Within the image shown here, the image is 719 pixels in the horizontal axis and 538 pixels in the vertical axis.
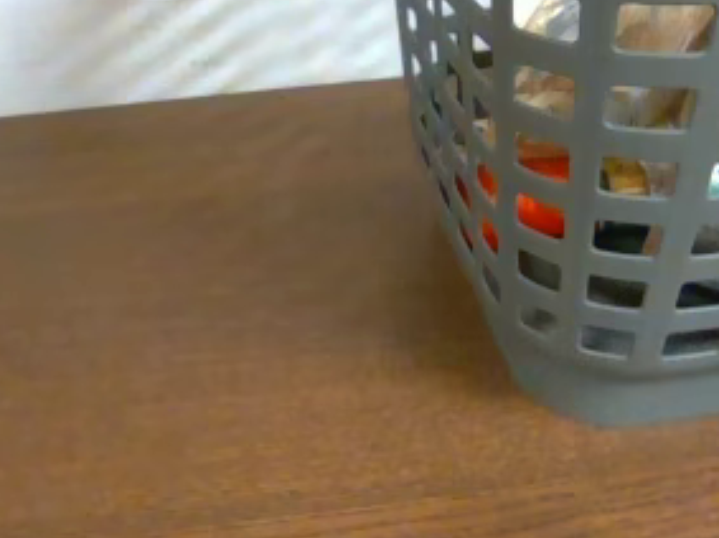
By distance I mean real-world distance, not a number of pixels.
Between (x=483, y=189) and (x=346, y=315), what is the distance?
109 mm

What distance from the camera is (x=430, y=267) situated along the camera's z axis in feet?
1.38

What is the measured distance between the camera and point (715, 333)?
1.006 ft

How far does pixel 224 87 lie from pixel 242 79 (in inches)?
0.56

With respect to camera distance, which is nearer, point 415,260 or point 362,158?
point 415,260

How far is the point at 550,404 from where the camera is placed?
0.34 metres

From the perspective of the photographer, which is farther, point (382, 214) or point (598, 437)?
point (382, 214)

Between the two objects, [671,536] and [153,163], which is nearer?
[671,536]

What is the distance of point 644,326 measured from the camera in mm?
285

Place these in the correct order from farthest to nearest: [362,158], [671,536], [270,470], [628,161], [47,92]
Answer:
[47,92] > [362,158] > [270,470] > [671,536] > [628,161]

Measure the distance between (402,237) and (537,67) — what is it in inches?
8.06

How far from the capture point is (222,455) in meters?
0.32

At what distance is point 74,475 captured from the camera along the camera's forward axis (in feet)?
1.03

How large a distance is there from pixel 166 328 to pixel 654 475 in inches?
8.69

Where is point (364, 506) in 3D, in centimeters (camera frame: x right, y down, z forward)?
(0.1, 8.7, 30.0)

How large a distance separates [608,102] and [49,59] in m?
0.46

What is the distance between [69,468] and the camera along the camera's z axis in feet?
1.04

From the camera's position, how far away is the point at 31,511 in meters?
0.30

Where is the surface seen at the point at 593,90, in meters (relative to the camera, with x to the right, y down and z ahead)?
(0.064, -0.049, 0.235)

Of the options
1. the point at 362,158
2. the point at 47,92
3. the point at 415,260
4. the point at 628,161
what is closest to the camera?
the point at 628,161

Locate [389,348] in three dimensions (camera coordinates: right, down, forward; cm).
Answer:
(1.3, 3.6, 37.1)

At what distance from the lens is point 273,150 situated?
531 millimetres

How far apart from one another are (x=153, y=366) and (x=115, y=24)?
303 mm
